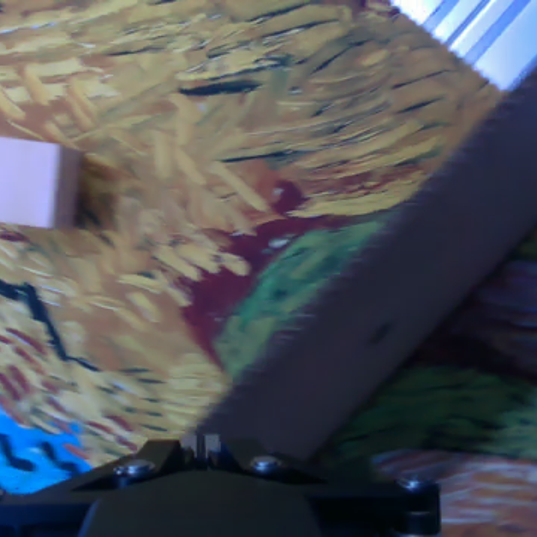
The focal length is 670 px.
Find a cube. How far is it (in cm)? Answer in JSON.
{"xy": [27, 170], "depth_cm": 47.6}
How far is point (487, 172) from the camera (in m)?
0.323
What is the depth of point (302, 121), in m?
0.517
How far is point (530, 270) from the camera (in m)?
0.513
